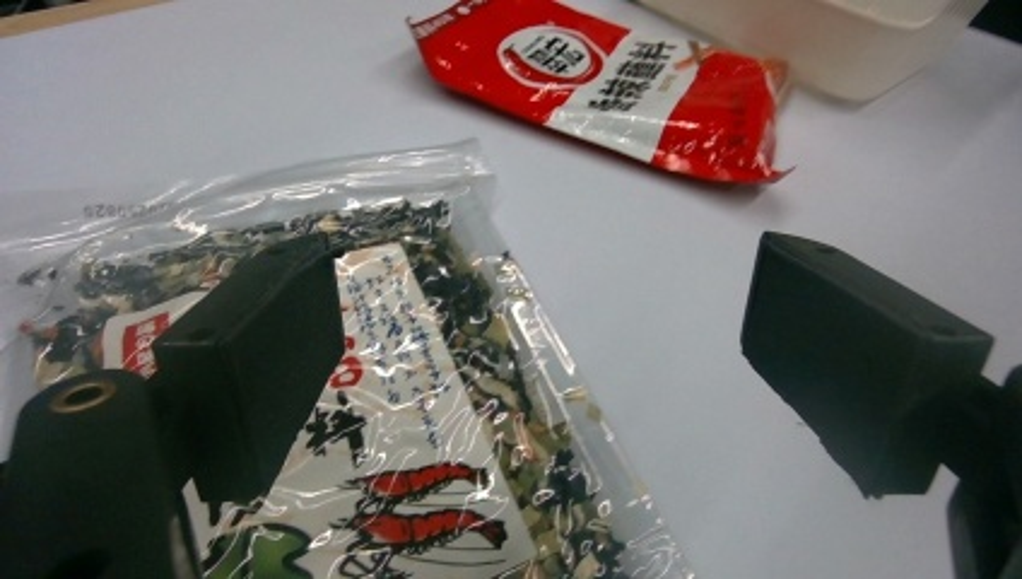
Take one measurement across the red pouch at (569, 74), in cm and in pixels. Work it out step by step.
Physical size ≈ 20.2 cm
Edge pixels: (413, 31), (771, 130)
Size in pixels = √((771 - 413)² + (130 - 31)²) = 371 px
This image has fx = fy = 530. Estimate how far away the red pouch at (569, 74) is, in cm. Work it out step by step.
Depth = focal length × physical size / size in pixels = 530 × 20.2 / 371 = 28.9 cm
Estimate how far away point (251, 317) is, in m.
0.073
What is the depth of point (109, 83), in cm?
27.3
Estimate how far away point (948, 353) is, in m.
0.069
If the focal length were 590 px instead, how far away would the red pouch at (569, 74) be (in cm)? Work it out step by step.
Depth = focal length × physical size / size in pixels = 590 × 20.2 / 371 = 32.1 cm
